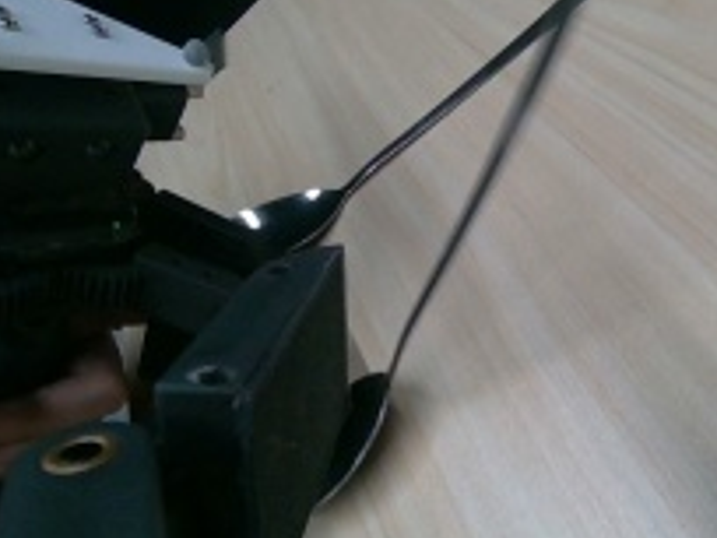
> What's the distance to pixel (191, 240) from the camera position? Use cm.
25.1 cm or so.
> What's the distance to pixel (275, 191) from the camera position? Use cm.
32.2 cm or so.
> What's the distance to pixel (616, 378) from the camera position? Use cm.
17.0 cm or so.
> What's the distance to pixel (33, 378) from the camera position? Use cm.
25.6 cm or so.
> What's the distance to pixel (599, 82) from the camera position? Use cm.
22.3 cm or so.
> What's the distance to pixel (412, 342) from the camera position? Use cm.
22.3 cm or so.
